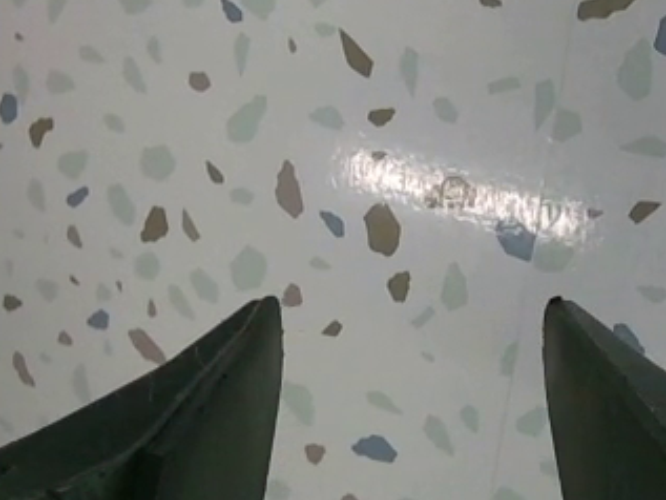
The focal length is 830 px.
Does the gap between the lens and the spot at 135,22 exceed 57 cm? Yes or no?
No.
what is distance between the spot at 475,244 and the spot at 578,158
Close to 4.6 cm.
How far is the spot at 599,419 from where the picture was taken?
I'd estimate 10.6 cm.
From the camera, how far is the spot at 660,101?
The depth is 22.4 cm.
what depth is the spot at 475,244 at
I'd say 27.1 cm.
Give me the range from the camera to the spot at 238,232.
32.8 cm from the camera.
